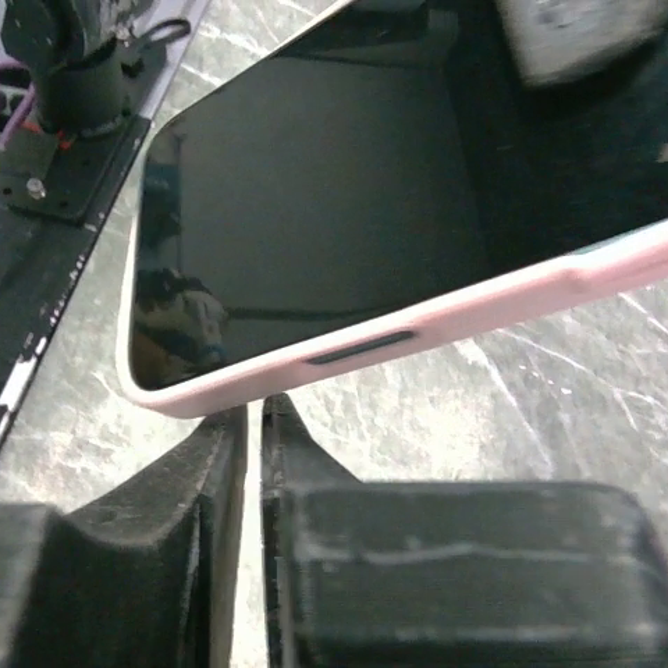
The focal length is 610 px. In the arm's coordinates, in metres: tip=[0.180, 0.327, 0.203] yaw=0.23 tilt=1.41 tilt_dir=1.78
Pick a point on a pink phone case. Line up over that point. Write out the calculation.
Pink phone case: at (514, 292)
Spot straight below the gripper: (256, 407)
Error right in the picture ≈ 0.029 m
Error up in the picture ≈ -0.015 m, after correcting for the viewing angle (in raw pixels, the point is above the landing spot)
Picture right, in the arm's axes = (cos(yaw), sin(yaw)) = (cos(0.23), sin(0.23)) = (0.974, 0.228)
Picture up, in the arm's axes = (-sin(yaw), cos(yaw)) = (-0.228, 0.974)
Move = error right × picture right + error up × picture up = 0.029 × (0.974, 0.228) + (-0.015) × (-0.228, 0.974) = (0.032, -0.008) m
New position = tip + move = (0.180, 0.327) + (0.032, -0.008) = (0.212, 0.319) m
Length of the move = √(0.032² + (-0.008)²) = 0.033 m
Lined up to begin with (within 0.02 m)? 0.033 ≥ 0.02, so no
